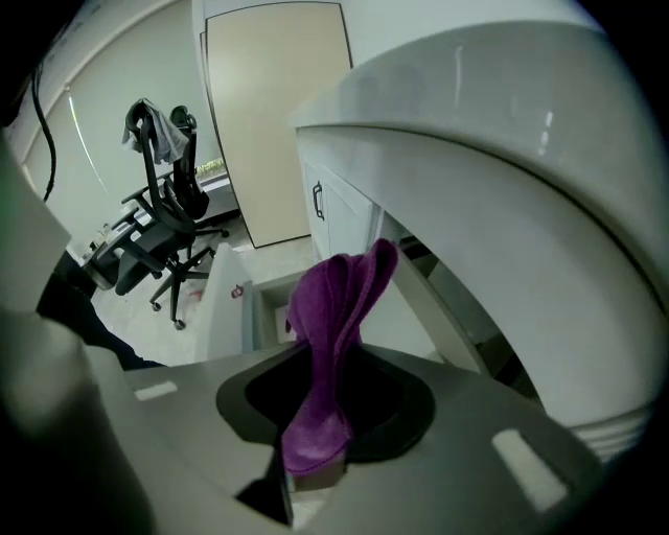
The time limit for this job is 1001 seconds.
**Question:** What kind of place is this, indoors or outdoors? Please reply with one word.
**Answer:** Indoors

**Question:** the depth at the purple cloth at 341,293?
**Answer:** 9.7cm

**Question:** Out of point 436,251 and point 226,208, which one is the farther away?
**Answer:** point 226,208

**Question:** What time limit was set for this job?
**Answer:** The time limit is 1001 seconds.

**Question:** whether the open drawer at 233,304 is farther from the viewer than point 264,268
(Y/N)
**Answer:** N

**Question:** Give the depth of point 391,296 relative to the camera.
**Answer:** 25.4cm

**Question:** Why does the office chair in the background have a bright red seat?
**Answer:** It doesn't; the seat is black.

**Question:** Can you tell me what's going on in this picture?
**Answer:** A gripper holds a folded piece of fabric near an open drawer in a white cabinet, with office chairs in the background.

